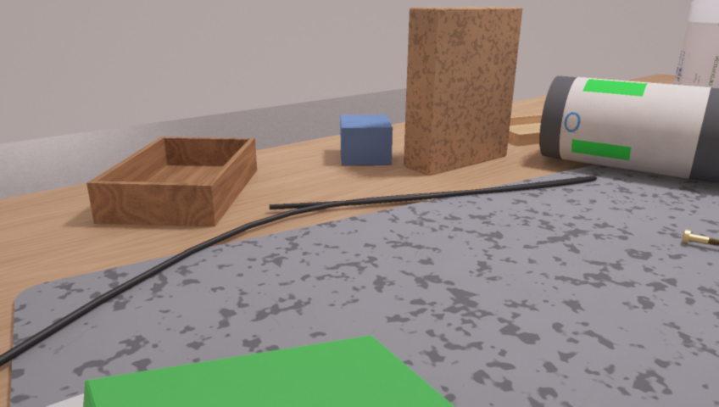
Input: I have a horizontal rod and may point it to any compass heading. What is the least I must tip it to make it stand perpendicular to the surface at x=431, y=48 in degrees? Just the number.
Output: 0
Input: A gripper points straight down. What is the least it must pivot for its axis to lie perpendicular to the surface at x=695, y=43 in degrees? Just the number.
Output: 90
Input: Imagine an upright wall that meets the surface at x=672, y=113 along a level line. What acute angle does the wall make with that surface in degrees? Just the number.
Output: 33
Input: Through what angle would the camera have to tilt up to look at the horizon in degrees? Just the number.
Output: 21
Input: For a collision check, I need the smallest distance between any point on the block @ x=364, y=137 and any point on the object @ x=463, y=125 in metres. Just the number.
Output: 0.009
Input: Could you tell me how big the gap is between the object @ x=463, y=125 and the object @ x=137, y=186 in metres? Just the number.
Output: 0.110
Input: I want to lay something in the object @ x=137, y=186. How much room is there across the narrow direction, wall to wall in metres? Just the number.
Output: 0.062
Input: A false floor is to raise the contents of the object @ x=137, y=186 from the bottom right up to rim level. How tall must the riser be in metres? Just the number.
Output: 0.021
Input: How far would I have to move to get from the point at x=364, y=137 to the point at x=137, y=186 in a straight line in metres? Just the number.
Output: 0.171
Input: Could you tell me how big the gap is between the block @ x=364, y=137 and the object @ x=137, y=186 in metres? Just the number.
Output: 0.063
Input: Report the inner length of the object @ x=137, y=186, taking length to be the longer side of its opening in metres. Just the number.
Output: 0.097
